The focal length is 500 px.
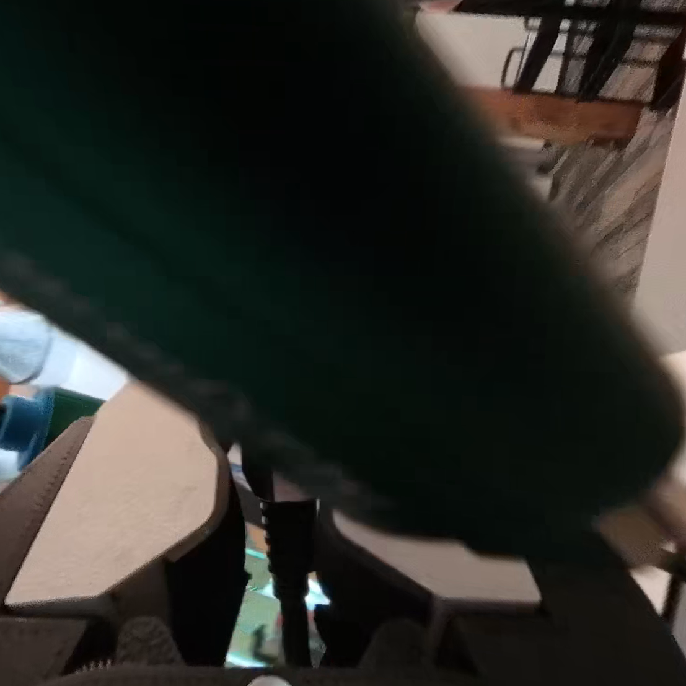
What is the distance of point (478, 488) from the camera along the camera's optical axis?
0.209 ft

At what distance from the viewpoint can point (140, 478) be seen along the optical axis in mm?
77

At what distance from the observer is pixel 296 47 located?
41mm

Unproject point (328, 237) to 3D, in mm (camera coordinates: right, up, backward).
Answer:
(-2, 9, -44)

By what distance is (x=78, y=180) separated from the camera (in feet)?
0.131

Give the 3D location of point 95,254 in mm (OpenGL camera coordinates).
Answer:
(-23, 8, -43)

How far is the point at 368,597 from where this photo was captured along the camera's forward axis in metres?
0.074

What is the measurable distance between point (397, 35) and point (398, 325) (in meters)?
0.024

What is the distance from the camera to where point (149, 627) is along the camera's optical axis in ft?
0.185

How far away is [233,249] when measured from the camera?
43 millimetres

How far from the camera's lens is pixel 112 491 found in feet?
0.241

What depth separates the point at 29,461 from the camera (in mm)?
83

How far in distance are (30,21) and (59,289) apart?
2.2 centimetres

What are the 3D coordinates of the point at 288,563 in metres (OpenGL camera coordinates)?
(-0.014, -0.053, -0.116)
